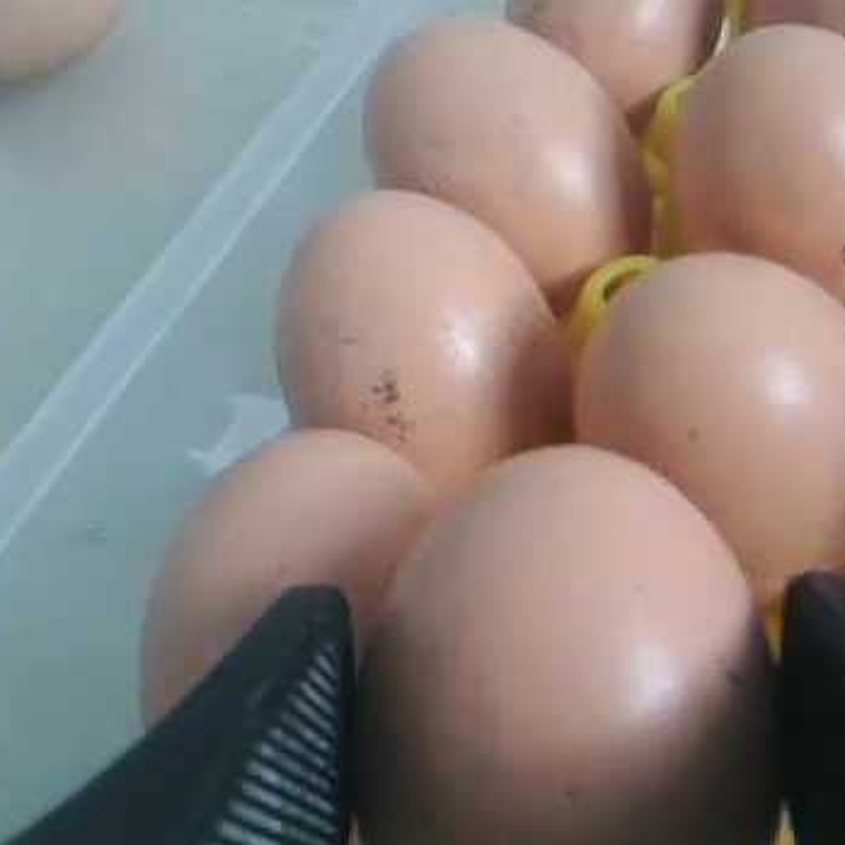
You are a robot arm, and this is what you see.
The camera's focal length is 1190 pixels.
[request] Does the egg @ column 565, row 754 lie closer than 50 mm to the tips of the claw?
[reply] Yes
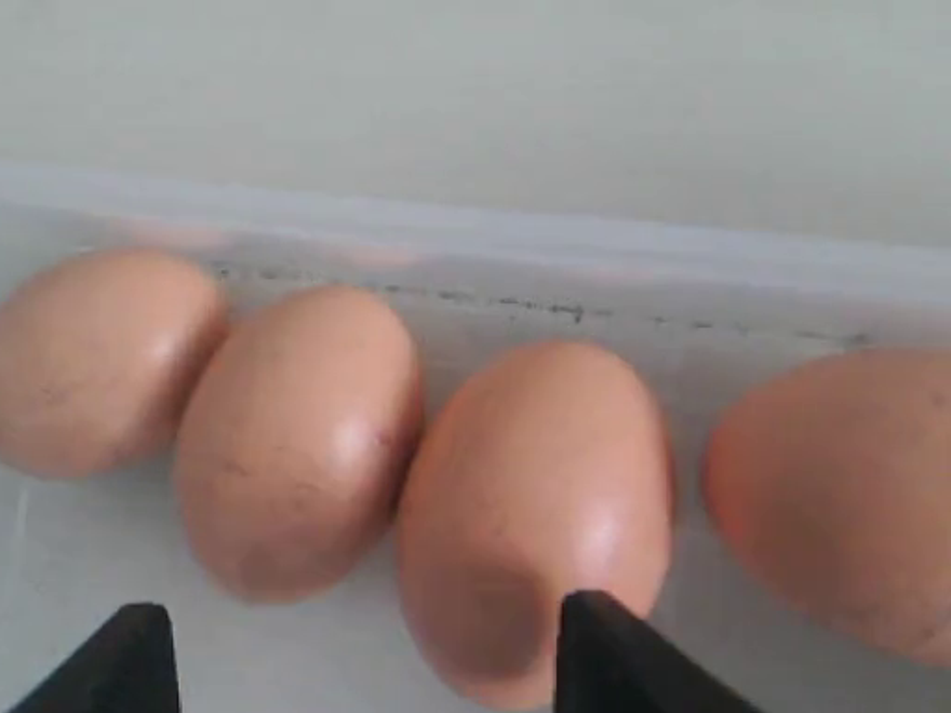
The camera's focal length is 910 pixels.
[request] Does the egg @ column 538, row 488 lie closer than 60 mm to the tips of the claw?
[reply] Yes
